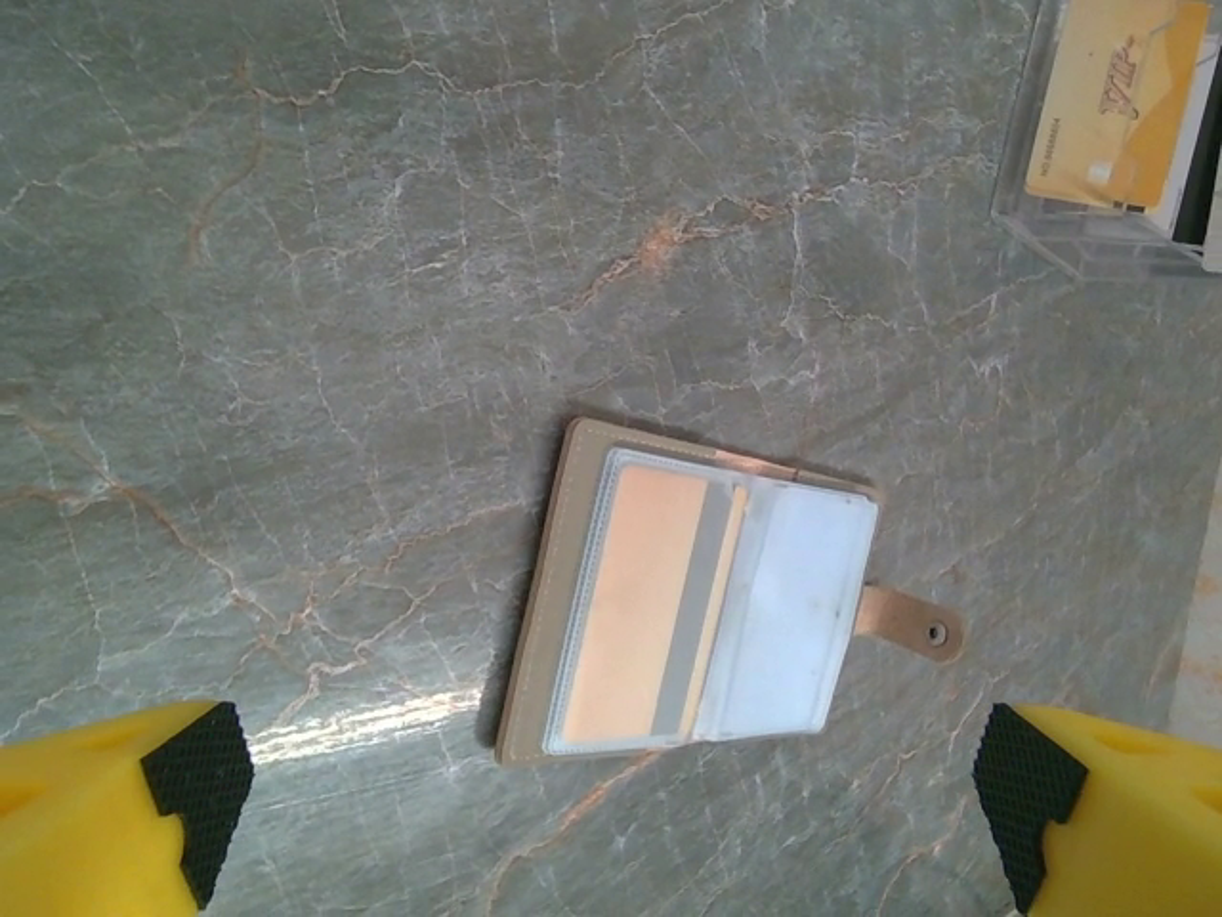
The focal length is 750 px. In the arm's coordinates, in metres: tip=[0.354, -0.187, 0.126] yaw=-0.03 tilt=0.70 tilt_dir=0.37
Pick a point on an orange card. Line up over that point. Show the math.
Orange card: at (640, 602)
Going straight down, the gripper lands at: (329, 534)
Error right in the image ≈ 0.088 m
Error up in the image ≈ -0.036 m
Image right, in the arm's axes = (cos(yaw), sin(yaw)) = (cos(-0.03), sin(-0.03)) = (1.000, -0.030)
Image up, in the arm's axes = (-sin(yaw), cos(yaw)) = (0.030, 1.000)
Move = error right · image right + error up · image up = 0.088 · (1.000, -0.030) + (-0.036) · (0.030, 1.000) = (0.087, -0.039) m
New position = tip + move = (0.354, -0.187) + (0.087, -0.039) = (0.441, -0.226) m
Length of the move = √(0.087² + (-0.039)²) = 0.095 m
Lined up to begin with (within 0.02 m)? 0.095 ≥ 0.02, so no
